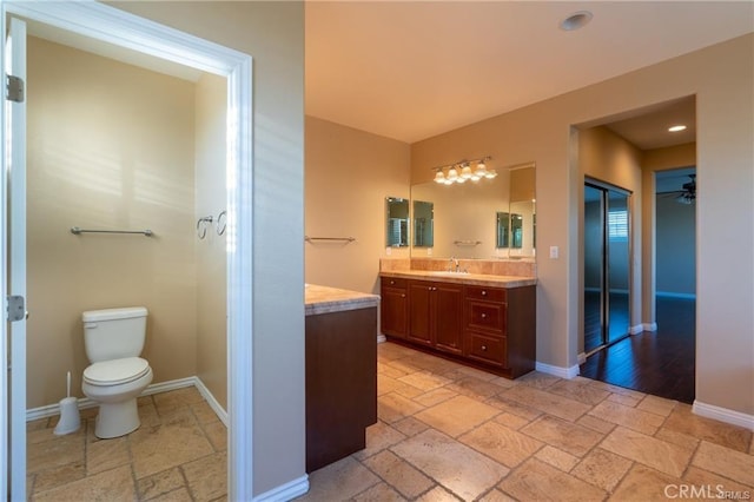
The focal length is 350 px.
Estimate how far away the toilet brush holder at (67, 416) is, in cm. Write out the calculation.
Edge pixels: (72, 396), (64, 435)
Physical size ≈ 26.4 cm
Size in the image = sqrt((72 - 64)^2 + (435 - 396)^2) = 40 px
Distance from the camera = focal length * physical size / size in the image = 350 * 26.4 / 40 = 231.0 cm
